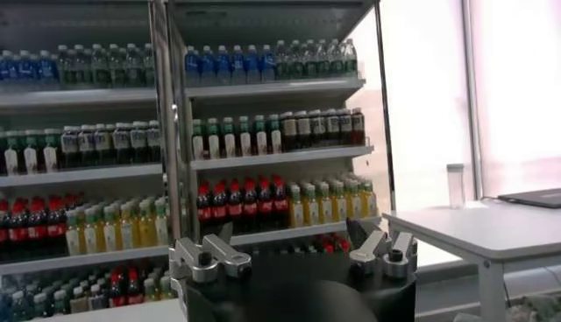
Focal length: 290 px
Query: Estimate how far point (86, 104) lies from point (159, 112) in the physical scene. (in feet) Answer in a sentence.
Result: The Euclidean distance from point (159, 112) to point (86, 104) measures 1.4ft.
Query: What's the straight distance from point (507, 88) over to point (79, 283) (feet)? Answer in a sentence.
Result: As the crow flies, point (507, 88) to point (79, 283) is 9.7ft.
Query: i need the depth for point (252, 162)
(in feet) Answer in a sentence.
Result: Looking through the camera, point (252, 162) is about 4.4ft away.
